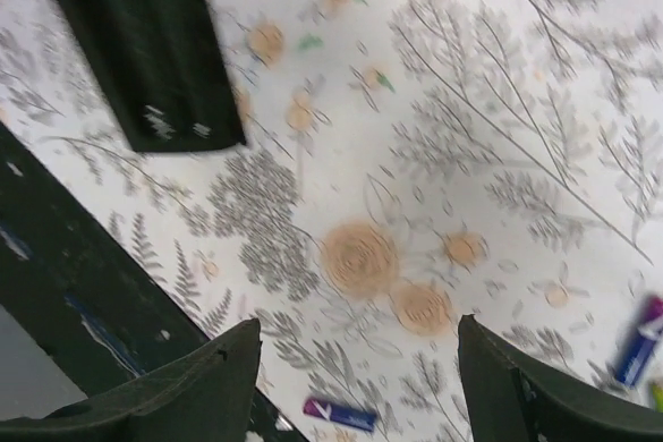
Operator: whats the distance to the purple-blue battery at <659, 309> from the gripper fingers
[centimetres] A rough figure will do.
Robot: Looks like 14cm.
